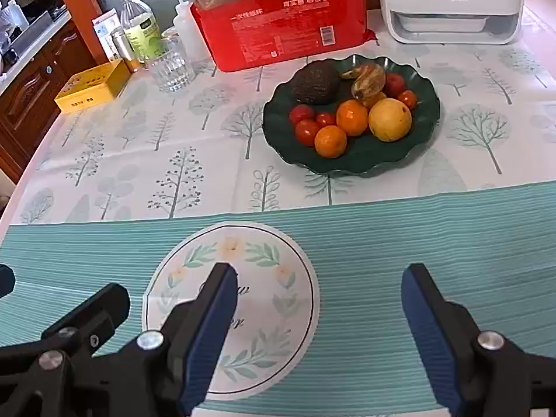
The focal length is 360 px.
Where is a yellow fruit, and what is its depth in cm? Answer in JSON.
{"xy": [390, 119], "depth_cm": 42.1}
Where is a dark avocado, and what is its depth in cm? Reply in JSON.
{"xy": [316, 82], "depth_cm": 48.5}
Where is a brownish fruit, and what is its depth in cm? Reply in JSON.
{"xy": [367, 79], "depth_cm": 41.6}
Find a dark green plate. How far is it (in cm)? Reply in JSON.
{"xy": [407, 144], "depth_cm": 42.5}
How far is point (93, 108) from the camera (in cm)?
67.2
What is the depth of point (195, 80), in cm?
64.6
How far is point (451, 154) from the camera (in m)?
0.43
